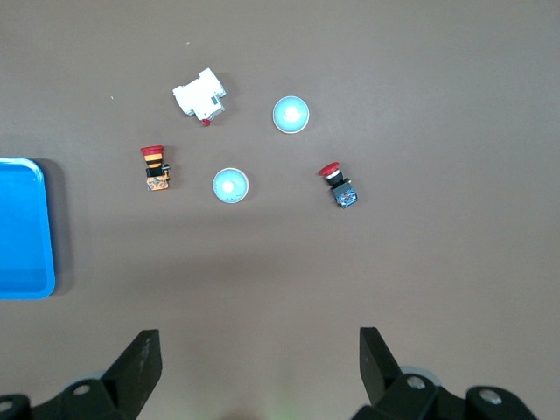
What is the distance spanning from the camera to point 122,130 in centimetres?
61.2

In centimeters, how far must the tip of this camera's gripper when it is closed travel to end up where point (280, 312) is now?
51.6

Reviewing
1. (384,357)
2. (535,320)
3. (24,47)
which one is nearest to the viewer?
(384,357)

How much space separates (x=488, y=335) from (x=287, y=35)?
0.682 meters

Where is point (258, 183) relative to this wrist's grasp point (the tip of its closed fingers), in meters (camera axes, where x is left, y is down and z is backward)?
(0.032, -0.111, -0.460)

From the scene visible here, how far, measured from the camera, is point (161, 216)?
63.5 cm

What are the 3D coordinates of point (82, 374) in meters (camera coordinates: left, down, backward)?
(0.408, 0.333, -0.687)

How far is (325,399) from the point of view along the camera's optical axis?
0.687 metres

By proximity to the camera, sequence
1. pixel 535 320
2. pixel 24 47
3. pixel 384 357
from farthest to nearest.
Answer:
pixel 535 320, pixel 24 47, pixel 384 357

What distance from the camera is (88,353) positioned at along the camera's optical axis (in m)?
0.680

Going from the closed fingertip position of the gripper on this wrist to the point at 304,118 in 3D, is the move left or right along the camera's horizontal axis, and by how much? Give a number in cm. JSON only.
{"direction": "right", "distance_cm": 5.0}

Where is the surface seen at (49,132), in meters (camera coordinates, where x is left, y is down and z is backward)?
(0.425, -0.144, -0.613)

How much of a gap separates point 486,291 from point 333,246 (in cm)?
30.8

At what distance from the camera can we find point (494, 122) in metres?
0.599

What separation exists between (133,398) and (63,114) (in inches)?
25.30

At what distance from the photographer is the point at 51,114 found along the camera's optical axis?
609 millimetres

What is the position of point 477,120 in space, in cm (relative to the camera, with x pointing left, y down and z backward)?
(-34.8, -16.2, -59.8)

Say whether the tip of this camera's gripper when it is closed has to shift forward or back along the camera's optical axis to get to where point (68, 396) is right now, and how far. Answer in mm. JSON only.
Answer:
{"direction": "back", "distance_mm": 63}

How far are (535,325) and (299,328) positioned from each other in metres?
0.460

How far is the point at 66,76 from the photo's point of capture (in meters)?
0.598

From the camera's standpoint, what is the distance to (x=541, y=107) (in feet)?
1.947

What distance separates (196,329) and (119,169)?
341 millimetres

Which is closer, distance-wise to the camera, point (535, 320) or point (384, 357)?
point (384, 357)

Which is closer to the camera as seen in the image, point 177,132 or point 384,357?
point 384,357

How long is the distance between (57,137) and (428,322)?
78.3cm

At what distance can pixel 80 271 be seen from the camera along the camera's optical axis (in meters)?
0.653
